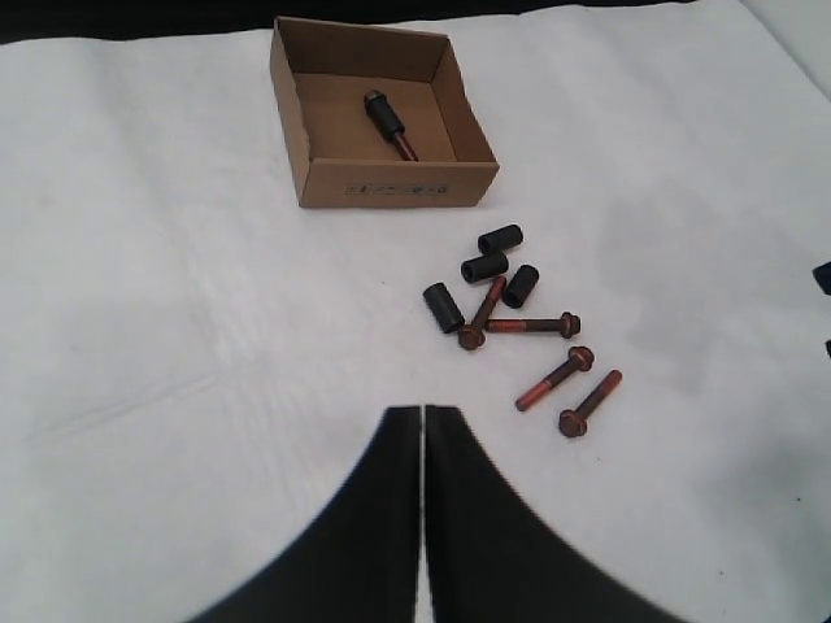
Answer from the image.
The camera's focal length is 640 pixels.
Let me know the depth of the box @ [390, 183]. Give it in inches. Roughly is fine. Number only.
18
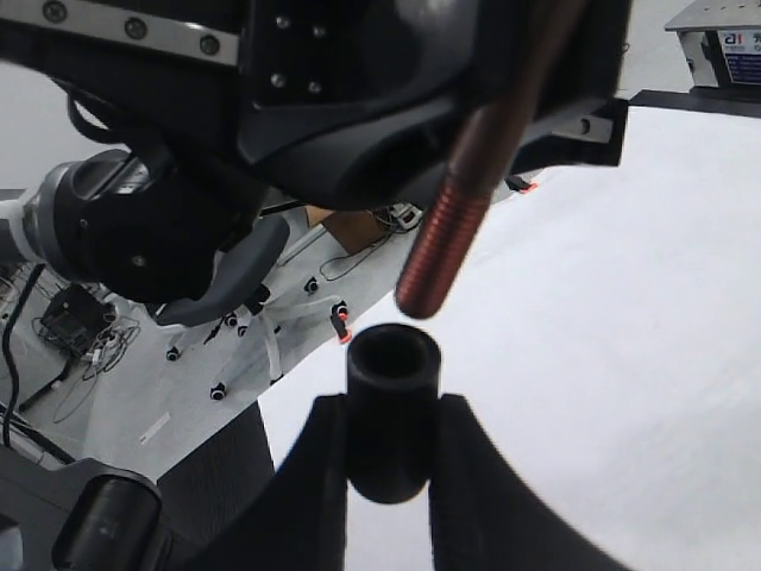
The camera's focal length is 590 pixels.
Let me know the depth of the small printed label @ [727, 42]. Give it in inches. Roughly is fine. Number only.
27
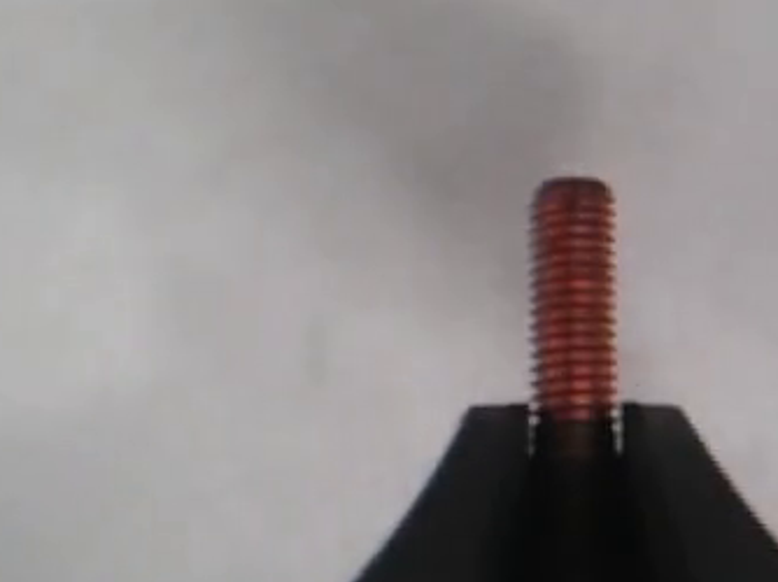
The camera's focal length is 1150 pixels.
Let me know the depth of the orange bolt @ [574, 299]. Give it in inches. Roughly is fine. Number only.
4
